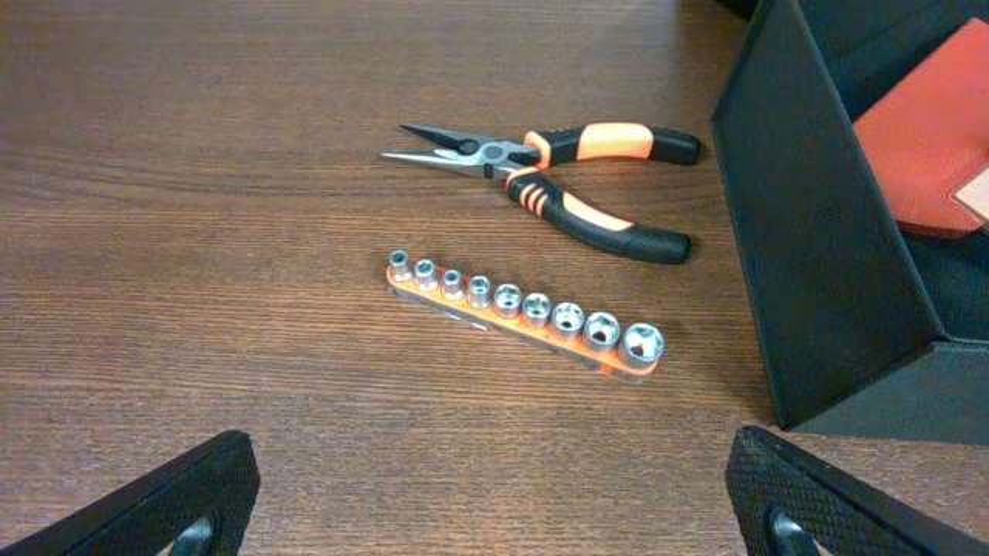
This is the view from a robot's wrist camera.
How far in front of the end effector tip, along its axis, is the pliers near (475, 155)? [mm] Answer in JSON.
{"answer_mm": 194}
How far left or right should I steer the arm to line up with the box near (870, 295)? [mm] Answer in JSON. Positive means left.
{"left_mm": -108}
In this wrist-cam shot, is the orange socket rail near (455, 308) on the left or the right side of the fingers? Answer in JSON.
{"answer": "left"}
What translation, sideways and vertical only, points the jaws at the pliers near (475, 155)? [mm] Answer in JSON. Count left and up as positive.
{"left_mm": 10, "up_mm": 15}
